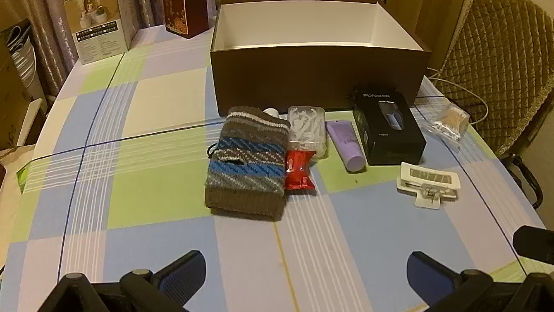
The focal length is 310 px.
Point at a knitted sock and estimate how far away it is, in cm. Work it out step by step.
Pixel: (247, 164)
Edges: (212, 154), (284, 167)
Apparent span = sqrt((284 - 212)**2 + (167 - 154)**2) = 73 px
Physical span ~ 9.0 cm
Depth = focal length * physical span / apparent span = 310 * 9.0 / 73 = 38.2 cm
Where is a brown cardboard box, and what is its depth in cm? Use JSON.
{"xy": [278, 51], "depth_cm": 40.4}
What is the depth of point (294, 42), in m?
0.639
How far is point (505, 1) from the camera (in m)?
0.689
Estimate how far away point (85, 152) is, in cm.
41.3
